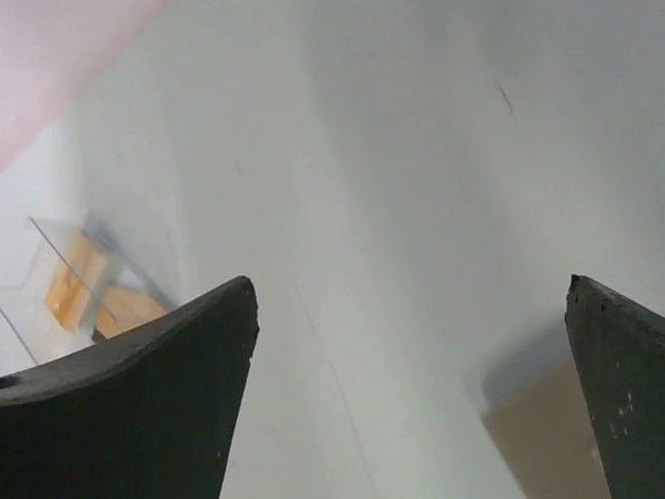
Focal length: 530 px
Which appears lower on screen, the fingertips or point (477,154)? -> the fingertips
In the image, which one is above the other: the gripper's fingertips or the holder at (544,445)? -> the gripper's fingertips
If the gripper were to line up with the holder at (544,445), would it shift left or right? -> right
